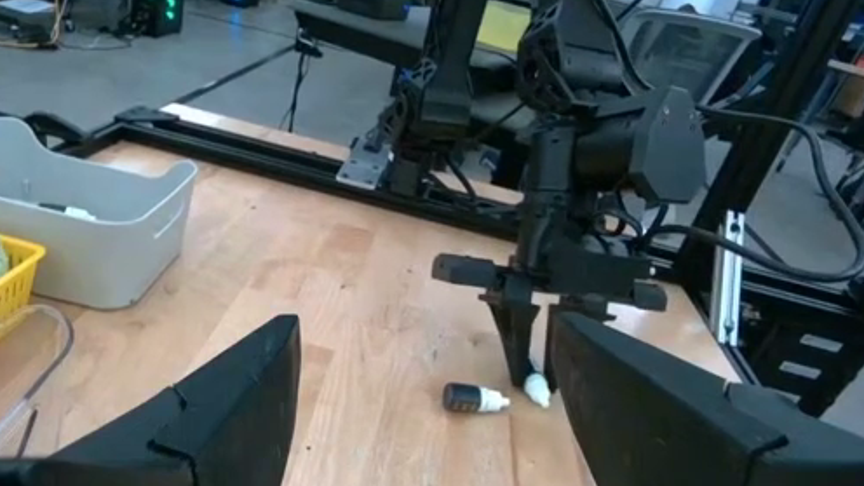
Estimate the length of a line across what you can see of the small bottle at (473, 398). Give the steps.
Physical span ≈ 4.9 cm
Opposite edges: (443, 398), (506, 398)
Span in the image = 506 − 443 = 63 px
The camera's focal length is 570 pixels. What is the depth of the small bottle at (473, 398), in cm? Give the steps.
Depth = focal length × physical span / span in the image = 570 × 4.9 / 63 = 44.3 cm
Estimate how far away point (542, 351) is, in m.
0.494
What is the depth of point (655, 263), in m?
0.688
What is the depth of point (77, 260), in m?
0.404
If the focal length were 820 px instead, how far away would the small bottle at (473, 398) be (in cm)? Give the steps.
Depth = focal length × physical span / span in the image = 820 × 4.9 / 63 = 63.8 cm
